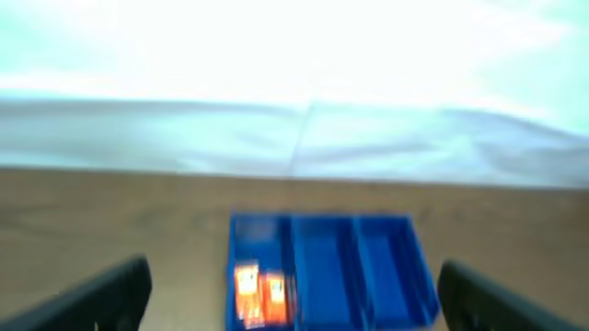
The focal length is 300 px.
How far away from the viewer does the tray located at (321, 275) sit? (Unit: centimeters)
48.9
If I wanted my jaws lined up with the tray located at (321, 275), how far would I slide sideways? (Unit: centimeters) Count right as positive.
+3.6
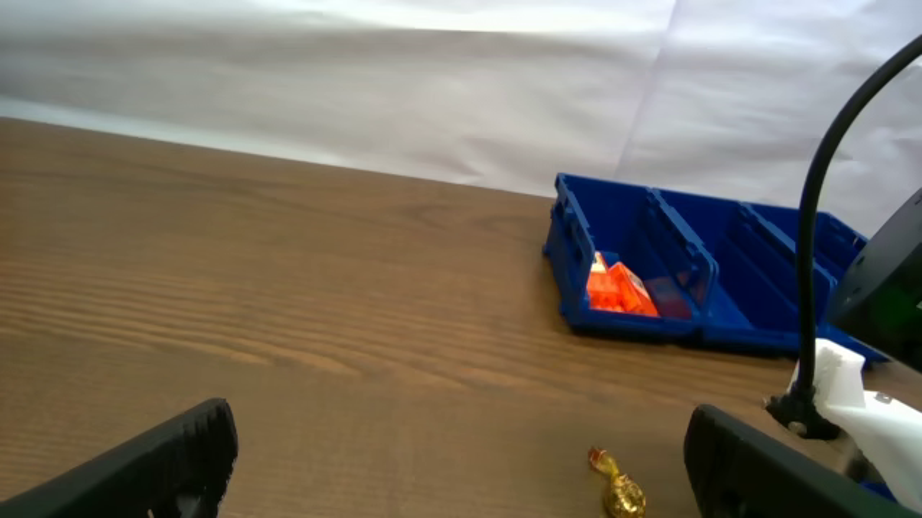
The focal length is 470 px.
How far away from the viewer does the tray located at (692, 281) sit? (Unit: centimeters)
36.8
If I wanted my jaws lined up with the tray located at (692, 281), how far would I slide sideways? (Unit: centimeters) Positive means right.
+17.4
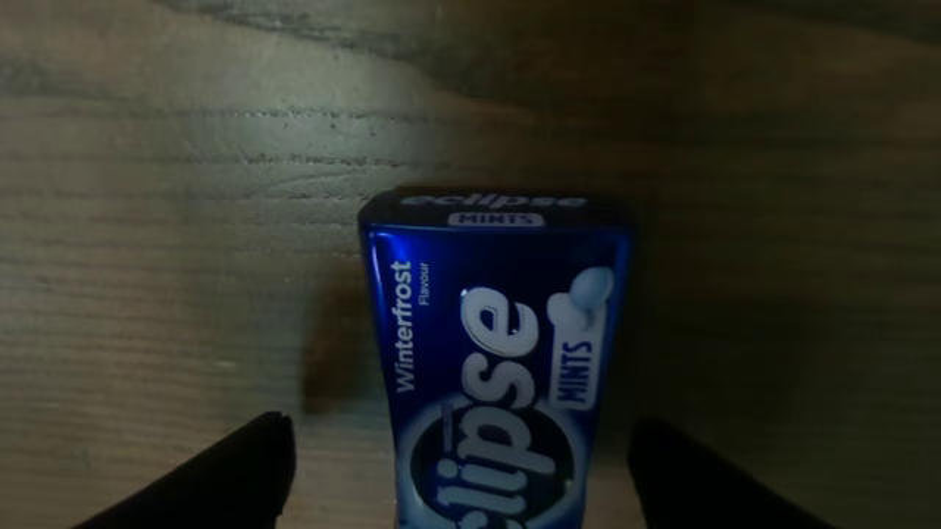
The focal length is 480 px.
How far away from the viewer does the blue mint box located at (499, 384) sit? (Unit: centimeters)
7.5
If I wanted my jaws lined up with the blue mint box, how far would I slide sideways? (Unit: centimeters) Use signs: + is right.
+0.5
